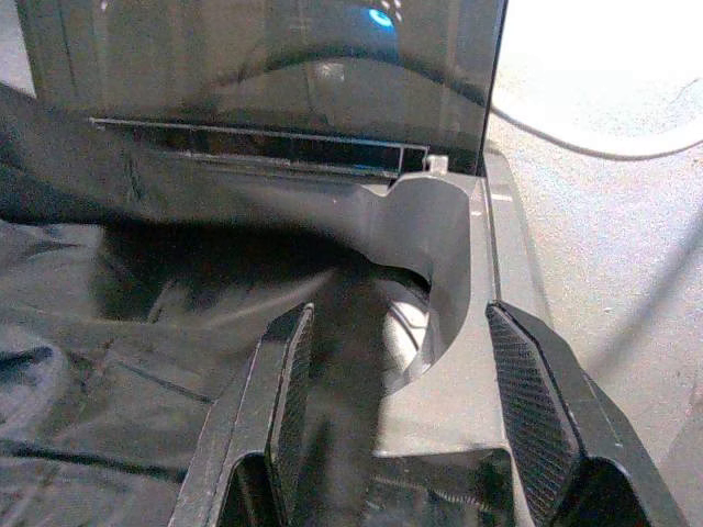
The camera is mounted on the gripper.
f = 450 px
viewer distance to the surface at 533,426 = 8cm
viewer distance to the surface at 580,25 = 47cm
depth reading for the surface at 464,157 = 41cm
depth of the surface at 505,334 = 10cm
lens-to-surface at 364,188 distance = 41cm
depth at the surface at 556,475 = 7cm
